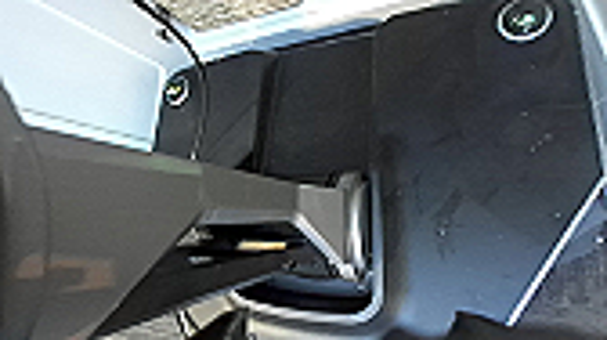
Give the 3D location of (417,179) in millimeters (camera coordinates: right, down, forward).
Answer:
(151, 8, 390)

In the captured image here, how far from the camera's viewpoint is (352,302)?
0.408 m

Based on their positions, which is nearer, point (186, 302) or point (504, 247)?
point (186, 302)

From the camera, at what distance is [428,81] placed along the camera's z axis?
413 mm

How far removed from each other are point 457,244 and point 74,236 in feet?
1.205

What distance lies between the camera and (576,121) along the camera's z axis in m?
0.337

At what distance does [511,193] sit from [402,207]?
0.380 ft

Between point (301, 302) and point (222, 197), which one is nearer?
point (222, 197)

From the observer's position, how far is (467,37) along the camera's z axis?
0.404 metres

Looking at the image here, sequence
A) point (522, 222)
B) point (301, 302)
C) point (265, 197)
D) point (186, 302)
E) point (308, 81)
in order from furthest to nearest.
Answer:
point (308, 81) > point (301, 302) > point (522, 222) > point (265, 197) > point (186, 302)

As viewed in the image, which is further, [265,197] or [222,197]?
[265,197]

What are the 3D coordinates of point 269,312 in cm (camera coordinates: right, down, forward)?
(-3.3, 18.1, 40.8)

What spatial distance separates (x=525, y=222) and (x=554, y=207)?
0.031 metres

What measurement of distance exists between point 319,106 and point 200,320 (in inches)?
14.64

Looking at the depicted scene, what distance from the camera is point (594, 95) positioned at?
336 millimetres

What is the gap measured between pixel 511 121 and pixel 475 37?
0.120 m

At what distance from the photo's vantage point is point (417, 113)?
0.409m

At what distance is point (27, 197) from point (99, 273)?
40 millimetres

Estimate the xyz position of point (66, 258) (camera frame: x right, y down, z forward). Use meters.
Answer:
(-0.070, 0.026, 0.096)

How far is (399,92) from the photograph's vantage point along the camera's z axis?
42.6 cm

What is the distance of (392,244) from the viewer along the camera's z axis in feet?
1.263

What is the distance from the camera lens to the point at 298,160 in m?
0.490

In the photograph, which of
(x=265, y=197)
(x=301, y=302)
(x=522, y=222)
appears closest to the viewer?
(x=265, y=197)
